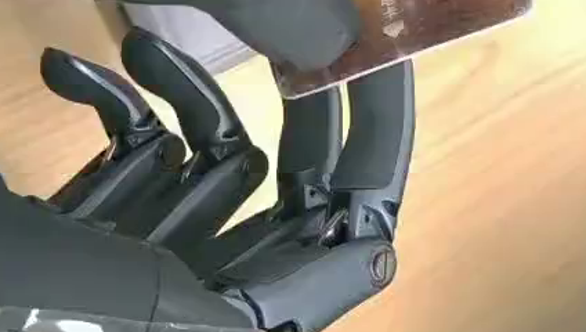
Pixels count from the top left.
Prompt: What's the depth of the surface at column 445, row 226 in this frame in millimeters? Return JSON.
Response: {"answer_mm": 325}

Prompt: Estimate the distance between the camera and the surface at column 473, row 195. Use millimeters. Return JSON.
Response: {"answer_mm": 329}

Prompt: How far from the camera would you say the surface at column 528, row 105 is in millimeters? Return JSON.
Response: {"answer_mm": 331}

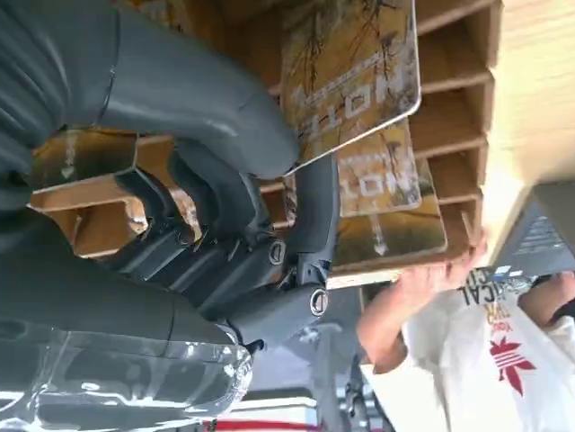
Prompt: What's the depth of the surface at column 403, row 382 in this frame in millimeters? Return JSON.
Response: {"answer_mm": 704}

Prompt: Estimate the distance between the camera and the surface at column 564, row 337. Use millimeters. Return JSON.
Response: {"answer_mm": 862}

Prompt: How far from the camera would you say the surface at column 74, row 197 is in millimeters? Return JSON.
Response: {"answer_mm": 182}

